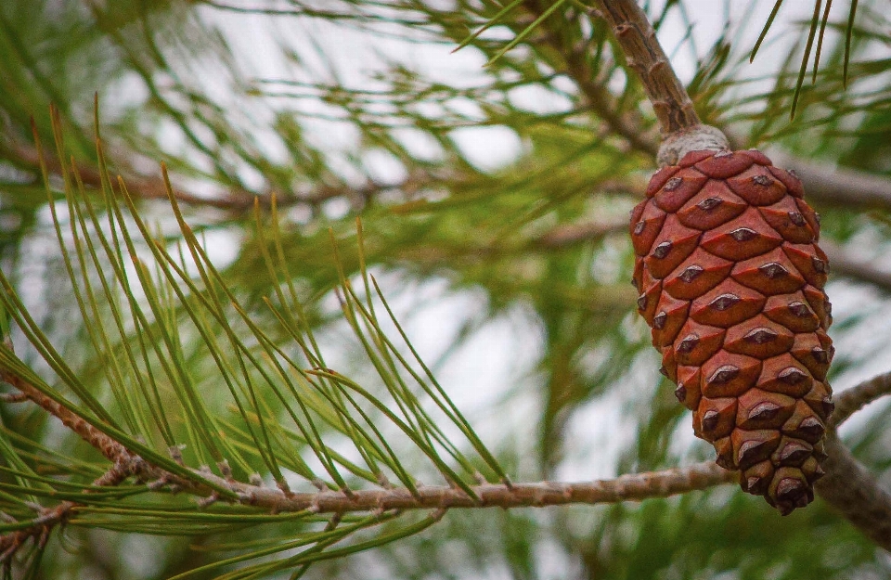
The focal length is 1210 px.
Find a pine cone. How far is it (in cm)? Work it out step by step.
Pixel: (740, 315)
Edges: (701, 153), (787, 512)
Apparent span = sqrt((787 - 701)^2 + (512 - 153)^2) = 369 px
Actual span: about 8.3 cm
Distance from the camera = focal length * actual span / apparent span = 1210 * 8.3 / 369 = 27.2 cm
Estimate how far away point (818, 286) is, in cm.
27.6
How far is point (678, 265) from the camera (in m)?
0.280
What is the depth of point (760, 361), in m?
0.266
